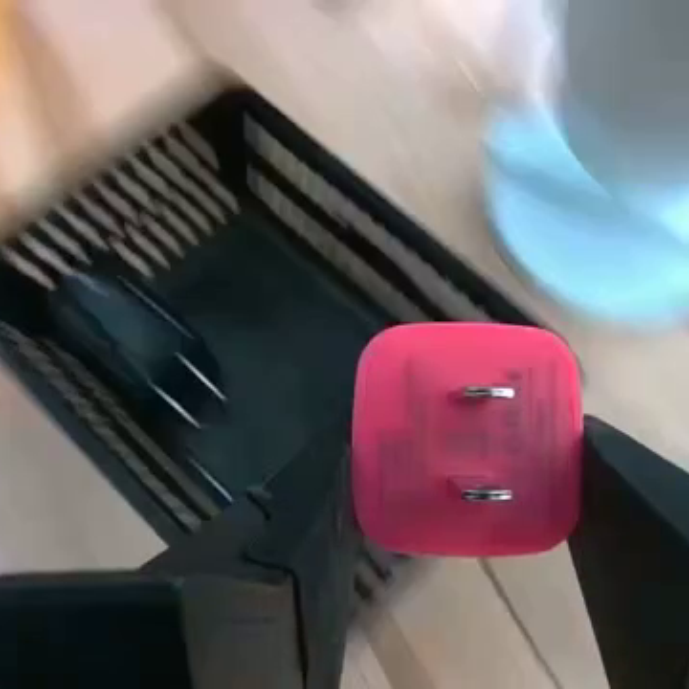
Q: What gripper opening do I need for the small red cube? Answer in cm. Roughly is fine. Just the number.
A: 3
Q: What depth would a depth sensor at the camera report for the small red cube? Answer in cm. Roughly is fine. Just the number.
A: 9
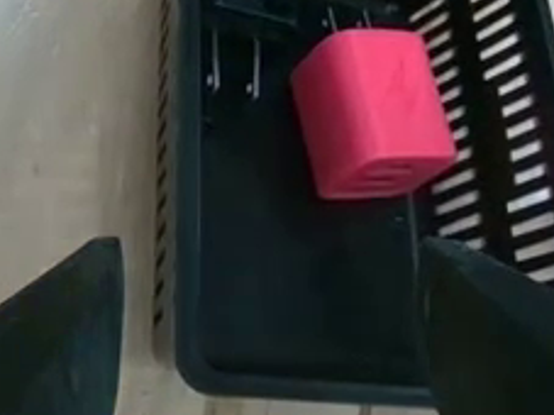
Q: What gripper opening do I need for the red cube? Answer in cm. Roughly is fine. Just the number.
A: 4
Q: What depth would a depth sensor at the camera report for the bin? Answer in cm. Roughly is fine. Just the number.
A: 21
